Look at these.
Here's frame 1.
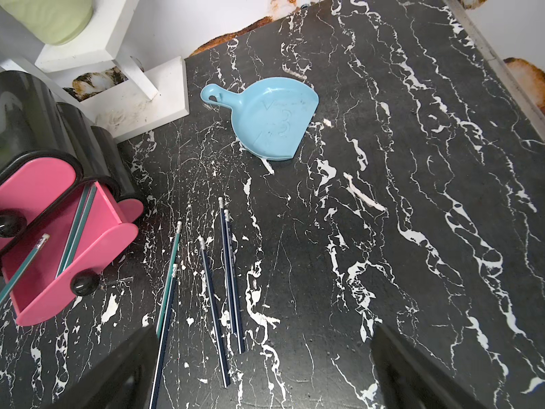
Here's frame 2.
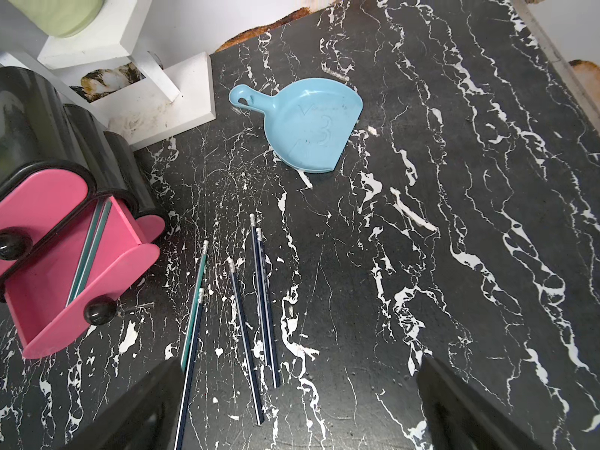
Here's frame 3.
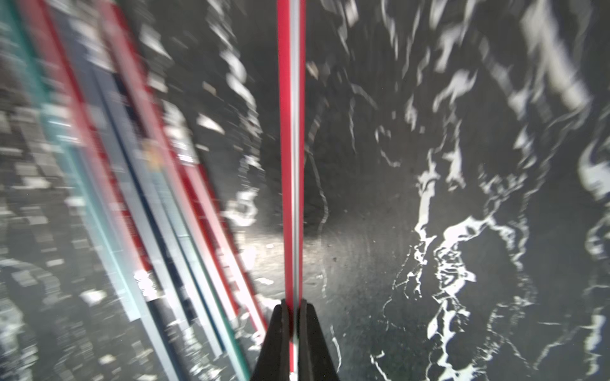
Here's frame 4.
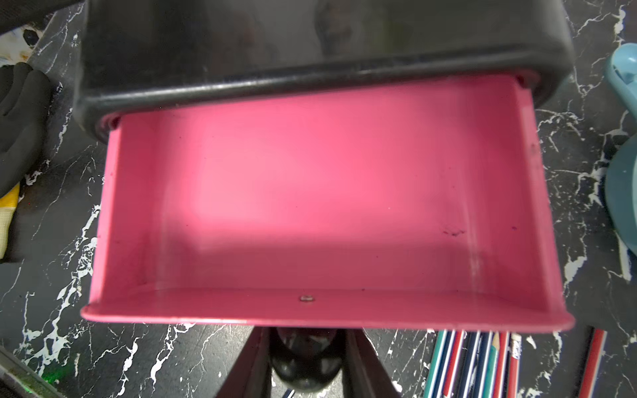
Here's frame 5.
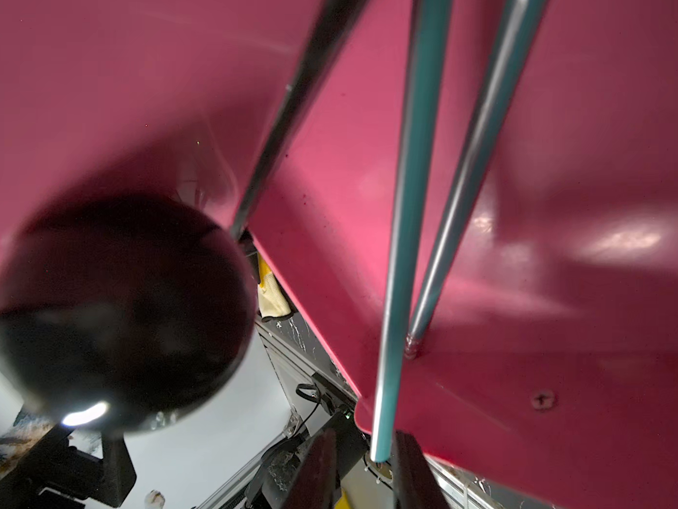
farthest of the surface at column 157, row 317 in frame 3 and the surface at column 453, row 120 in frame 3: surface at column 157, row 317 in frame 3
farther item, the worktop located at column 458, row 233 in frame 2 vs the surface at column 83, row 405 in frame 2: surface at column 83, row 405 in frame 2
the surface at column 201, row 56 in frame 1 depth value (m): 0.509
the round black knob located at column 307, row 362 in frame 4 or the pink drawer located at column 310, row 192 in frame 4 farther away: pink drawer
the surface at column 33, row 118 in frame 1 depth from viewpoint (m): 0.276
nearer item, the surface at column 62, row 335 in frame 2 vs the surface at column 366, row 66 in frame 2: surface at column 62, row 335 in frame 2
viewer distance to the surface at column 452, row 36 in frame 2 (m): 0.378
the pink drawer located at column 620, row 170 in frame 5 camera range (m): 0.060
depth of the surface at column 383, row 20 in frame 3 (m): 0.104
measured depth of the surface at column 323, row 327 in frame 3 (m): 0.148
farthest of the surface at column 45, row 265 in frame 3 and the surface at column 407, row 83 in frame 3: surface at column 45, row 265 in frame 3
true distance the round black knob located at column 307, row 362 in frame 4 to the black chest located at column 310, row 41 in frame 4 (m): 0.095
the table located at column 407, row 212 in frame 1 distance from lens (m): 0.302
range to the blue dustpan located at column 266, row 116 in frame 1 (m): 0.402
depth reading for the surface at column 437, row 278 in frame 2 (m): 0.285
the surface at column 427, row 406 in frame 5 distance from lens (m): 0.113
